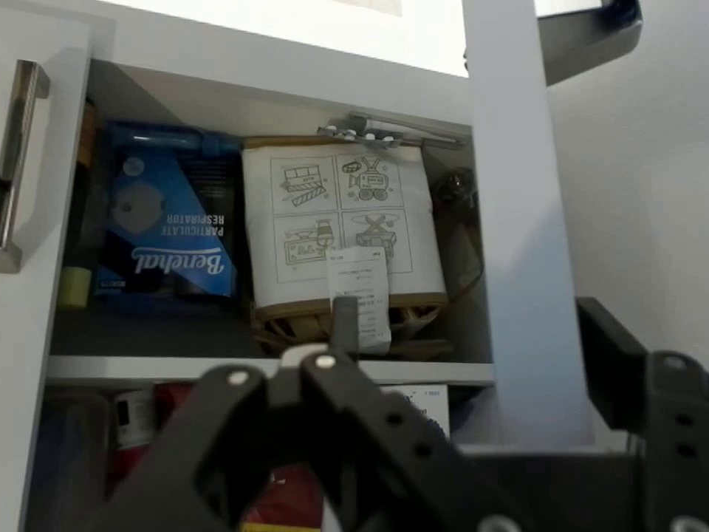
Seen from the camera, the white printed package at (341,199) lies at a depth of 0.529 m.
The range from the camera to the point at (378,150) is 0.552 m.
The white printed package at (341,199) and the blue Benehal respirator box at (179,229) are 0.170 m apart.
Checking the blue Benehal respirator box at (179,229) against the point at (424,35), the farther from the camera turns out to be the point at (424,35).
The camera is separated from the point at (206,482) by 0.088 m.
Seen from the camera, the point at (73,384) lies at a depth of 0.412 m.
